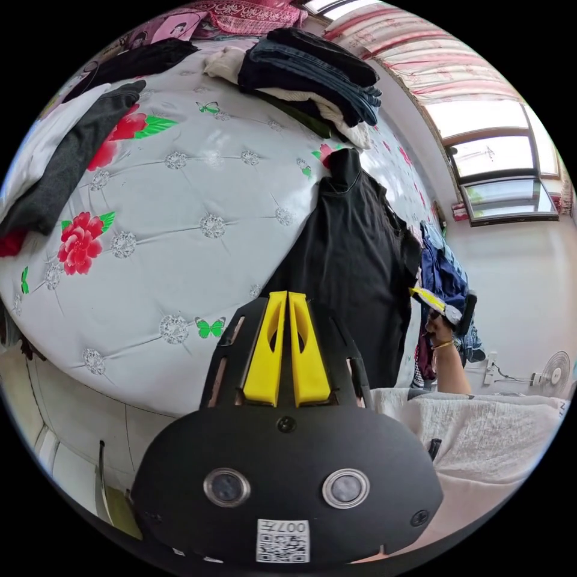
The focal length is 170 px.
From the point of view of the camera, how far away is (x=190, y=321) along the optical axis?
0.676ft

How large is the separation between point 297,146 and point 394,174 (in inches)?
31.23

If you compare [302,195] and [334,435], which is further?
[302,195]

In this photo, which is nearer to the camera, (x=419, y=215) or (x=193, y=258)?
(x=193, y=258)

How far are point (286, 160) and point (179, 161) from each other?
22.6 centimetres

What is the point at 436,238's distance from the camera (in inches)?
36.32

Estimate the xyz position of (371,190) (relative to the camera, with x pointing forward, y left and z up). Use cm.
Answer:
(49.0, -28.1, 36.1)

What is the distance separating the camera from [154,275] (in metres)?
0.18

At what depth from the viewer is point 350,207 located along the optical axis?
39.2 cm

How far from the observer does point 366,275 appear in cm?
43.0

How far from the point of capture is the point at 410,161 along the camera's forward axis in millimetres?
1184

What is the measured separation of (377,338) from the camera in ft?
1.51

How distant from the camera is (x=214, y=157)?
222mm

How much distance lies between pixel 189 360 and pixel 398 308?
638mm

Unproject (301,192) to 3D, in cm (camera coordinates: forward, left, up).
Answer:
(32.5, -2.1, 21.7)

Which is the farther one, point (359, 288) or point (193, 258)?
point (359, 288)

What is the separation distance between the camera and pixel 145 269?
0.573ft

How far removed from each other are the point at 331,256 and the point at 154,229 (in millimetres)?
327

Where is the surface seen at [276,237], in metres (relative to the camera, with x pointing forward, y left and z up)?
(0.289, 0.028, 0.099)

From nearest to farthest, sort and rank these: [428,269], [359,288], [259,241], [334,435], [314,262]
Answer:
[334,435] → [259,241] → [314,262] → [359,288] → [428,269]

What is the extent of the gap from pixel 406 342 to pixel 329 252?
0.62 m

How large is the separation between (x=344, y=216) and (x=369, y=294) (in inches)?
8.51

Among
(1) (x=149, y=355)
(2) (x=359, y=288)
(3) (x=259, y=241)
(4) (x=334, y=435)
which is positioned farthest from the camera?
(2) (x=359, y=288)
